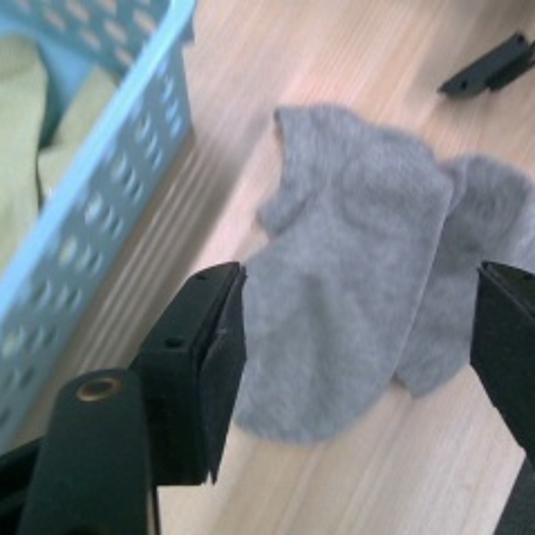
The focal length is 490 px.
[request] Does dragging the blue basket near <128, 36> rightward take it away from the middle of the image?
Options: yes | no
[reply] no
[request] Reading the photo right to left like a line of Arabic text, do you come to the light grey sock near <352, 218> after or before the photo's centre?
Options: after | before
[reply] before
